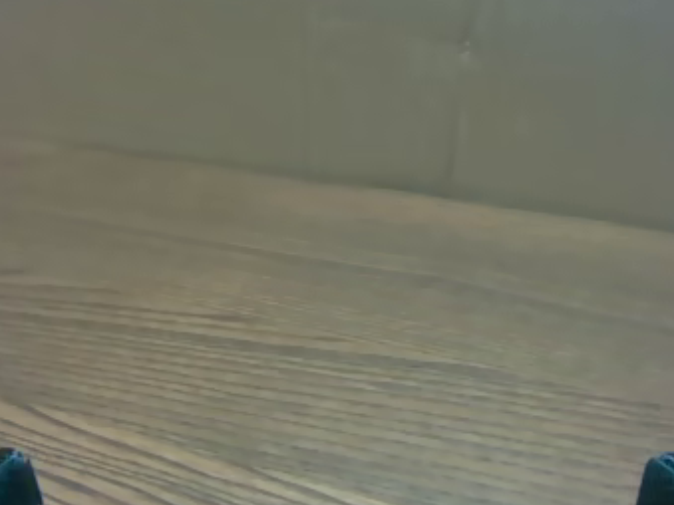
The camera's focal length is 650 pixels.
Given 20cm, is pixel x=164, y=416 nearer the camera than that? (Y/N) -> N
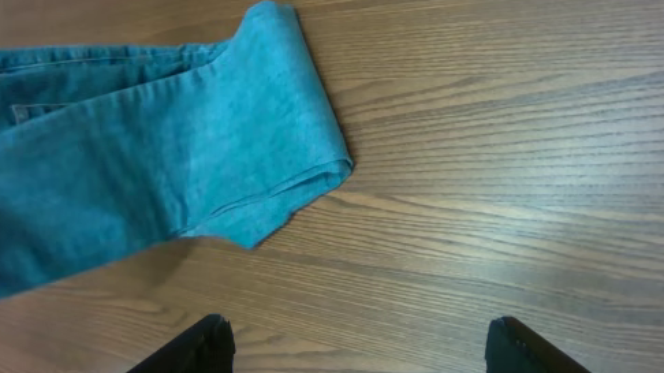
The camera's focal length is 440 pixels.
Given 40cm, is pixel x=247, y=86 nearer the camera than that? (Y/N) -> N
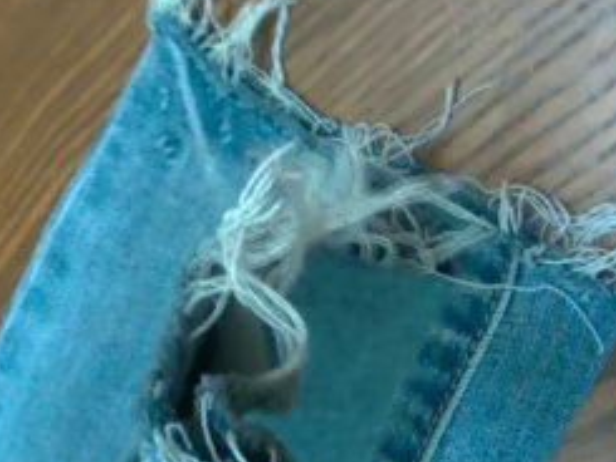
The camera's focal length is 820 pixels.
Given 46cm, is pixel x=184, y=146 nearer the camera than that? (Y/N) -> Y
